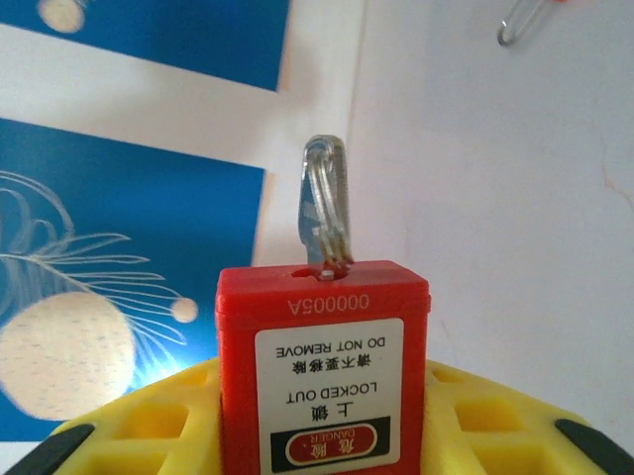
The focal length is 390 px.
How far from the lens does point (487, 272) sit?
28.3cm

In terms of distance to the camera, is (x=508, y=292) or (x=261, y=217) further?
(x=261, y=217)

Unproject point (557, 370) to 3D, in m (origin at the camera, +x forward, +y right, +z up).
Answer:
(0.218, 0.135, -0.076)

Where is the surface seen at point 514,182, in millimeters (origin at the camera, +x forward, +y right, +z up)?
(269, 137, 38)

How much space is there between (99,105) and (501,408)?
2.047ft

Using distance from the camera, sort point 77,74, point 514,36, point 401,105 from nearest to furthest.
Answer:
point 514,36 < point 401,105 < point 77,74

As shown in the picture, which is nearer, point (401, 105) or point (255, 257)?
point (401, 105)

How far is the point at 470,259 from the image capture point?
0.304m

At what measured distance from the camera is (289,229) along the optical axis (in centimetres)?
61.0

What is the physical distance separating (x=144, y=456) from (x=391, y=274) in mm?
52

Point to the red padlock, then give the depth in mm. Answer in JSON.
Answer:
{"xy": [325, 366], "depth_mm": 69}

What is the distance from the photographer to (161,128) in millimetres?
567

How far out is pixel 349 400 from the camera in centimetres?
7.1

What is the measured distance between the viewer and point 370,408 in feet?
0.239

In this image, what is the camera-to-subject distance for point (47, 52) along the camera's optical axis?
1.735ft

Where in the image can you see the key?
(325, 203)

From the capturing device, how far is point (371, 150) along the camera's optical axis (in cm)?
53.1

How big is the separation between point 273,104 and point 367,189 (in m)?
0.215

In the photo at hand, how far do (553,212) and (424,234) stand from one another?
14.4 cm
